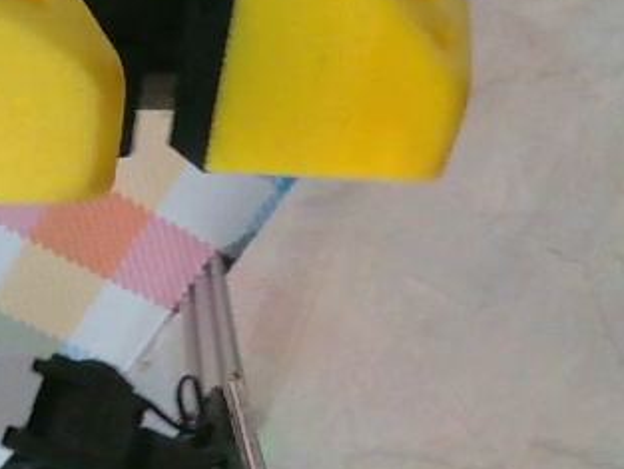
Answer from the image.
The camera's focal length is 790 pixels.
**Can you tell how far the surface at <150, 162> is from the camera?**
74.2 centimeters

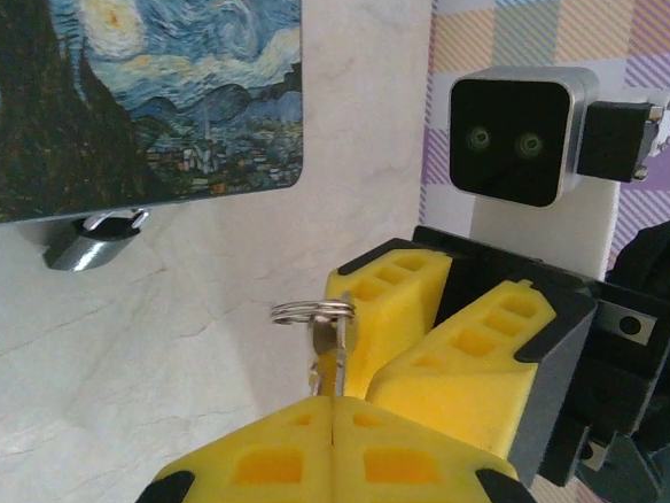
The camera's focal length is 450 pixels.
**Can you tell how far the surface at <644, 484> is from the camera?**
21.0 centimeters

